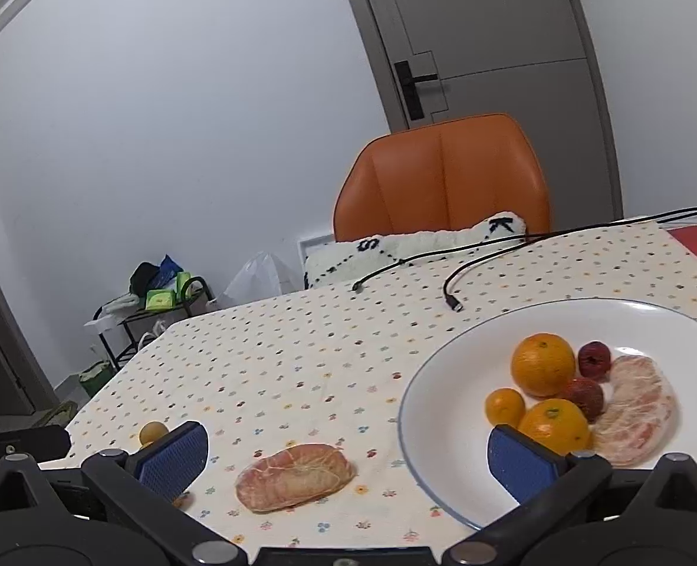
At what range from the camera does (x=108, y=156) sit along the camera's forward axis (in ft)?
6.184

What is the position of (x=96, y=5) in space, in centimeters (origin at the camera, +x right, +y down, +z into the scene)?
(-122.1, -140.1, 158.7)

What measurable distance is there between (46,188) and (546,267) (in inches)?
98.73

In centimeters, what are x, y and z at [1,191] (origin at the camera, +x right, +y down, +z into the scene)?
(-213.1, -62.0, 206.2)

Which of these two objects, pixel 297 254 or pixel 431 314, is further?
pixel 297 254

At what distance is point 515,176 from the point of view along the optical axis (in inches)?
30.61

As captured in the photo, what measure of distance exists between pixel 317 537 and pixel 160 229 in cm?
202.8

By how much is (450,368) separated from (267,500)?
5.71 inches

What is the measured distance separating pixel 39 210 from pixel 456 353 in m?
2.606

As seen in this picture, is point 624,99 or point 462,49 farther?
point 462,49

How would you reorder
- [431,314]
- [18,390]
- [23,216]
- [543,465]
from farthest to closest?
[18,390]
[23,216]
[431,314]
[543,465]

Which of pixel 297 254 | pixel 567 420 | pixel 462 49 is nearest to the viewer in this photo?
pixel 567 420

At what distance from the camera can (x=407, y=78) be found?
156.6 centimetres

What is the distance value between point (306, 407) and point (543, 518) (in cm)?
29.5

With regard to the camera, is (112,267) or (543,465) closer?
(543,465)

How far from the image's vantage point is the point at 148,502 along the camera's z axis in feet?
0.213

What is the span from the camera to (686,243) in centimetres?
39.4

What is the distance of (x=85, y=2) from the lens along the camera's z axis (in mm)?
1581

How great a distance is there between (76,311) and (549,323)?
2672 millimetres

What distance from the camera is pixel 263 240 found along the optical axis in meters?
1.931

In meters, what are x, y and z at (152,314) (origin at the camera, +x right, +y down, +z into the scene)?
(-0.903, 0.133, 1.891)

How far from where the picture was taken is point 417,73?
1553 millimetres

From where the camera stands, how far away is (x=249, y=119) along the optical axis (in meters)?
1.737
